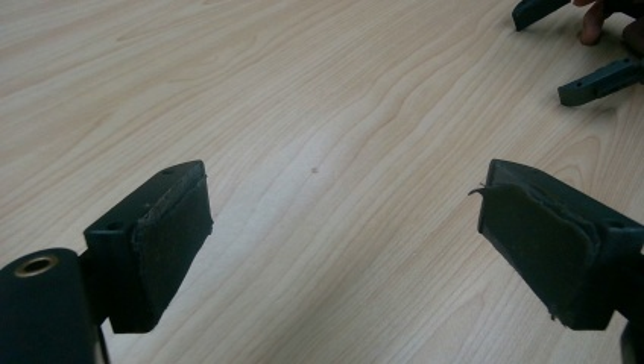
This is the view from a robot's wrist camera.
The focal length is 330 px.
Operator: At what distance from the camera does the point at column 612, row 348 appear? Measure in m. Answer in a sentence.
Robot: The z-distance from the camera to the point at column 612, row 348 is 0.165 meters.
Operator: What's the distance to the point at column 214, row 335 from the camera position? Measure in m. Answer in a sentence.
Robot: Looking through the camera, the point at column 214, row 335 is about 0.153 meters away.
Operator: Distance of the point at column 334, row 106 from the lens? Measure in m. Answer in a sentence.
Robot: Looking through the camera, the point at column 334, row 106 is about 0.229 meters away.
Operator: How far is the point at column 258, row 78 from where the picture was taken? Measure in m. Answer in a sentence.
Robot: Looking through the camera, the point at column 258, row 78 is about 0.238 meters away.
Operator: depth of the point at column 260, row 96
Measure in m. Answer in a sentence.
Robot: Relative to the camera, the point at column 260, row 96 sits at a depth of 0.229 meters.
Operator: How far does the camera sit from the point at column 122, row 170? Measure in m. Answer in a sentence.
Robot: The depth of the point at column 122, row 170 is 0.191 meters.
